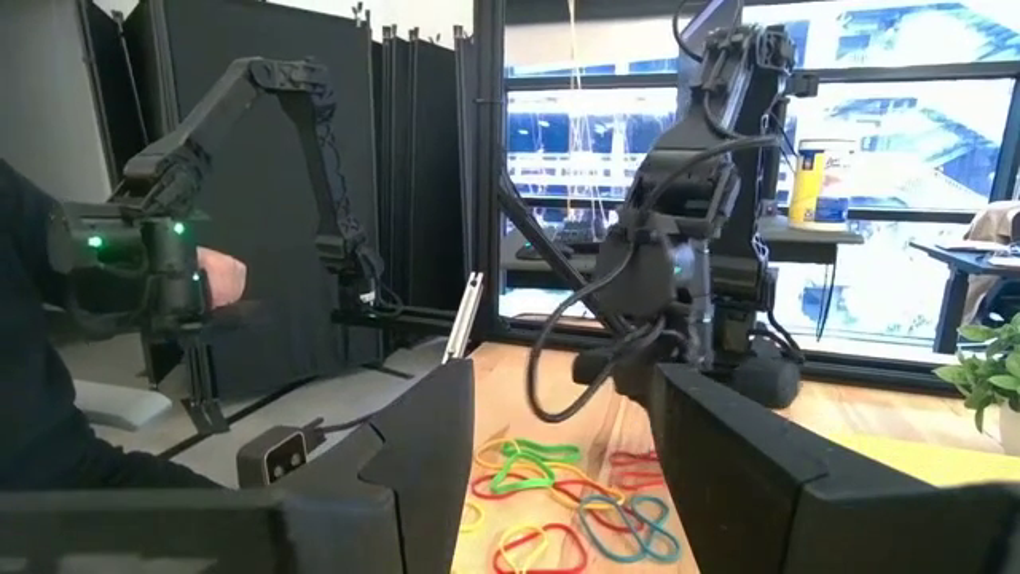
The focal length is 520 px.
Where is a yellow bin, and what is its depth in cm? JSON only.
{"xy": [819, 204], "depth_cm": 103.0}
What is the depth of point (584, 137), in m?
3.349
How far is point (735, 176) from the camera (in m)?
0.416
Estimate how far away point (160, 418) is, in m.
0.875
